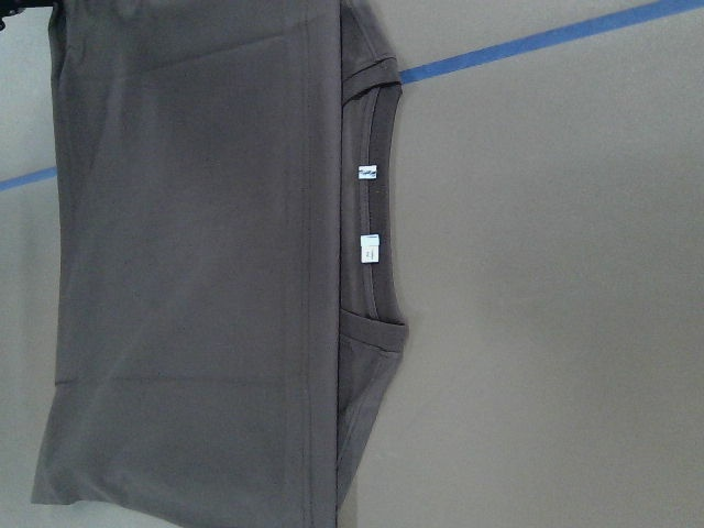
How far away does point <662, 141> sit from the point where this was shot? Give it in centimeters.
Roughly 28.3 centimeters.

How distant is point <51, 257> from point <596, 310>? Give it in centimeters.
Roughly 47.5 centimeters.

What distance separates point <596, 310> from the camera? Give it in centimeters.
Roughly 29.0 centimeters.

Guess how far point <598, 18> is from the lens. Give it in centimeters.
Roughly 30.2 centimeters.

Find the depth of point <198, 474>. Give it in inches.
Roughly 15.6 inches.

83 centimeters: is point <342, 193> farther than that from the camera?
No.

